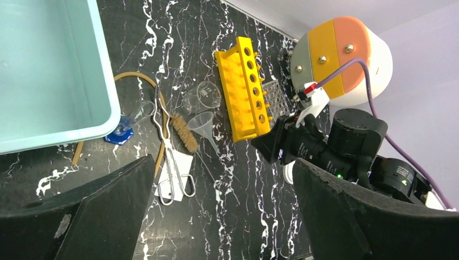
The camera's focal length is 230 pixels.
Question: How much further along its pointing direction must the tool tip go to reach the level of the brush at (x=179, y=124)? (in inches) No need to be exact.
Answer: About 9 in

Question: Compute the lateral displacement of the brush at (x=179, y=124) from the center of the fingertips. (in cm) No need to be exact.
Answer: Left by 9 cm

